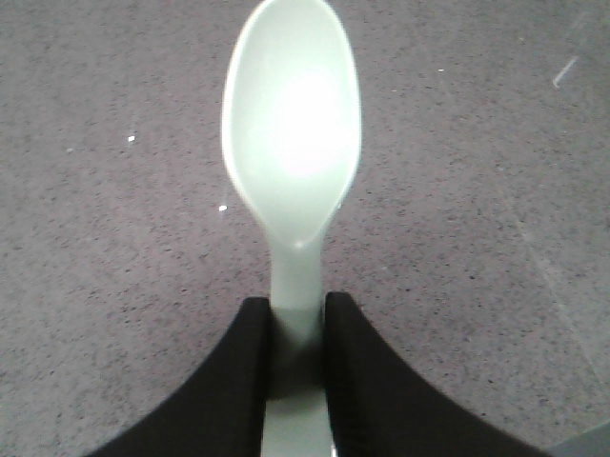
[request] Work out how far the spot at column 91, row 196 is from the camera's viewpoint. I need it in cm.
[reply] 43.5 cm.
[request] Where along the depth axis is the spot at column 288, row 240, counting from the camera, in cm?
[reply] 10.9 cm.
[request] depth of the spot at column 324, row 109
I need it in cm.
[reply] 10.5 cm.
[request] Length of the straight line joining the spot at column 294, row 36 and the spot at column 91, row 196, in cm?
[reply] 38.1 cm.
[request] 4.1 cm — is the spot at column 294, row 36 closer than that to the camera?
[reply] No.
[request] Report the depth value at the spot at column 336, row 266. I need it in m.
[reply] 0.415 m.
